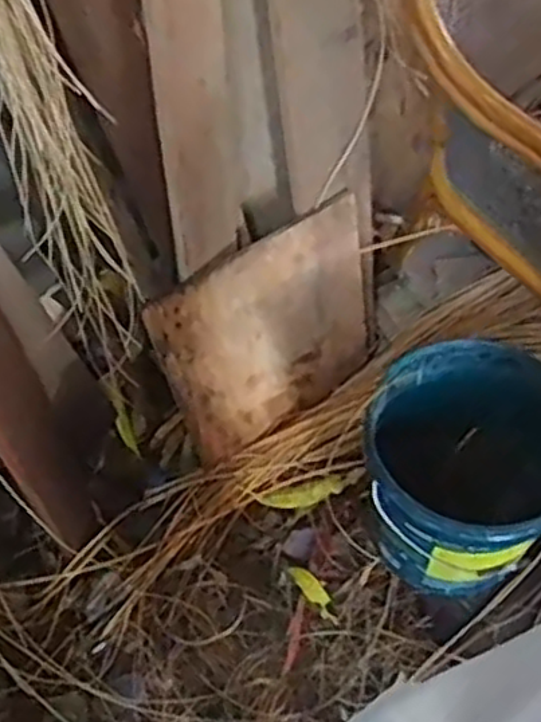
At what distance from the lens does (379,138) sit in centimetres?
159.7

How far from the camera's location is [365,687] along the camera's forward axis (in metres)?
1.40

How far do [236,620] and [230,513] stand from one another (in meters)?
0.20

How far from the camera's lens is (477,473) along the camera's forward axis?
4.564ft

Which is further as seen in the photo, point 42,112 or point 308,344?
point 308,344

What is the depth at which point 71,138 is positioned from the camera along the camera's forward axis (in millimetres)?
1064

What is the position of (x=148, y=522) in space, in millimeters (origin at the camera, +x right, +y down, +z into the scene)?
(-226, 299, 1533)

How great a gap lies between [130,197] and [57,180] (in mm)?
250

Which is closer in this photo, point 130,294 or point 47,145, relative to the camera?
point 47,145

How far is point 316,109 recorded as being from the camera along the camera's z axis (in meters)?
1.25

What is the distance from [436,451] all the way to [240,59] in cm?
67.1

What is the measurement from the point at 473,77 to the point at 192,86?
357 millimetres

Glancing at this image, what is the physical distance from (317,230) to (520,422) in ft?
1.44

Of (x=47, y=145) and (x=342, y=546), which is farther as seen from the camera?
(x=342, y=546)

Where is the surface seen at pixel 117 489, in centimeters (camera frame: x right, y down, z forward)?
(-29.7, 24.9, 161.1)

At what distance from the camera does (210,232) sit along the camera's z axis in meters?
1.29

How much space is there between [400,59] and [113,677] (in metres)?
1.10

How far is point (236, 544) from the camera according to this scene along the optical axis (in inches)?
60.23

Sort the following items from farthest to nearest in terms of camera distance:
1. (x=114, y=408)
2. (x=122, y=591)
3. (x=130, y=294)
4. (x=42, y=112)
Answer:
(x=114, y=408)
(x=122, y=591)
(x=130, y=294)
(x=42, y=112)

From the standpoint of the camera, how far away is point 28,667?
1296mm

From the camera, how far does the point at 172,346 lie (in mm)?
1345

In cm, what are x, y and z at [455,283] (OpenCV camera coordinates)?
(33.9, -13.9, 158.8)

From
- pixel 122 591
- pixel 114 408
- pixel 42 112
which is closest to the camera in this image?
pixel 42 112
